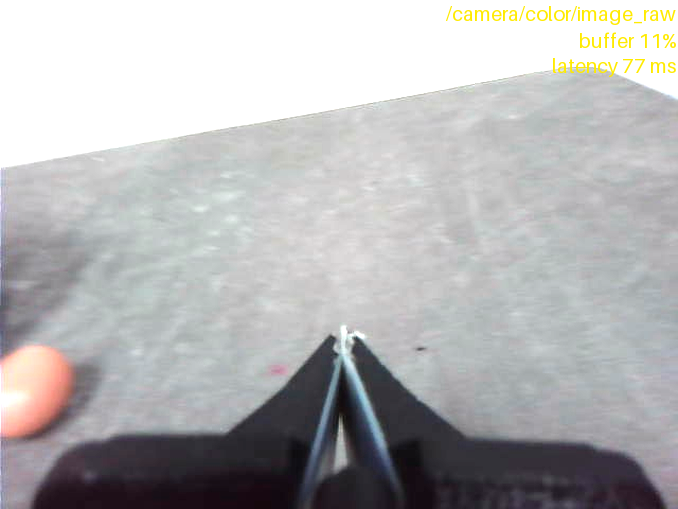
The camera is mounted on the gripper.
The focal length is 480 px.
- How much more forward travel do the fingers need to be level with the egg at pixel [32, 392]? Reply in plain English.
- Approx. 0.109 meters.
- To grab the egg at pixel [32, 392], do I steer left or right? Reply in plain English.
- Left, that's it.
